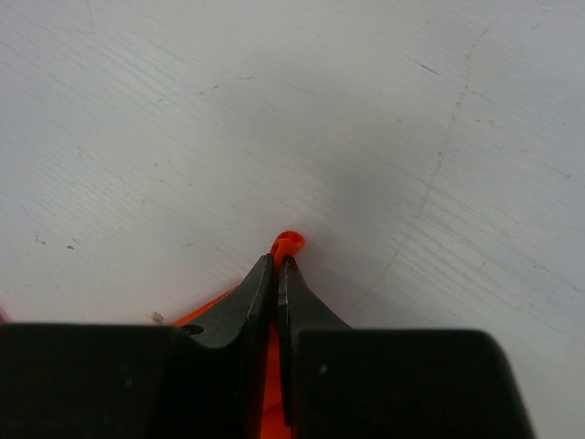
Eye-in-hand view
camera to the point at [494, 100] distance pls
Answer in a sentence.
By my estimate, the point at [494, 100] is 13.4 cm from the camera.
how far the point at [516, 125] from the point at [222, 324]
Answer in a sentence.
The point at [516, 125] and the point at [222, 324] are 12.8 cm apart.
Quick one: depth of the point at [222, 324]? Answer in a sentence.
Along the camera's viewing axis, the point at [222, 324] is 8.0 cm out.
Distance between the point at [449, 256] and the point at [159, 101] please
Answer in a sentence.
The 3D distance between the point at [449, 256] and the point at [159, 101] comes to 13.9 cm.
